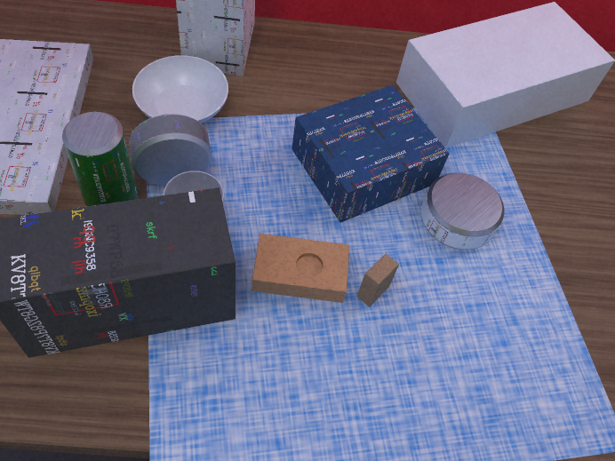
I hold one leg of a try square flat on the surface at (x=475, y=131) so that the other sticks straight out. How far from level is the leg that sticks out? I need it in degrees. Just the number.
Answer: 0
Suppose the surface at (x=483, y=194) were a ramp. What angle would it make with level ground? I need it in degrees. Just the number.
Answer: 0
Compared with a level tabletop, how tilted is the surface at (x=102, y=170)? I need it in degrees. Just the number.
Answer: 90
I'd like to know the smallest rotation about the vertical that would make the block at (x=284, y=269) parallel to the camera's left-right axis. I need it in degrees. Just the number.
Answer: 5
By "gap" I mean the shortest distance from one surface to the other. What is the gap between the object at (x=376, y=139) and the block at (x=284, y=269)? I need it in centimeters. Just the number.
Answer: 4
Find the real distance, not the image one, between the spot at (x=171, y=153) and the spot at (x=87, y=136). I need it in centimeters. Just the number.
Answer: 11
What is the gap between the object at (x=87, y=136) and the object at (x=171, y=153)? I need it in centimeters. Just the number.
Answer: 1
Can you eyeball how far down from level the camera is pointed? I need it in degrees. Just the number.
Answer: 57
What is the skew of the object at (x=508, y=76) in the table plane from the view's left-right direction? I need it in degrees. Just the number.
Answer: 26
